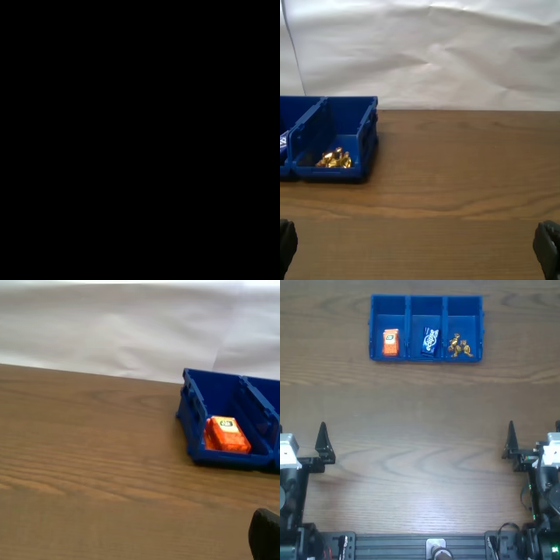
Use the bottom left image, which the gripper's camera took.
I need to move sideways to line up with the orange candy at x=228, y=434, and the move is 14.4 cm to the right.
Along the gripper's pointing direction, the orange candy at x=228, y=434 lies ahead of the fingertips by 26.7 cm.
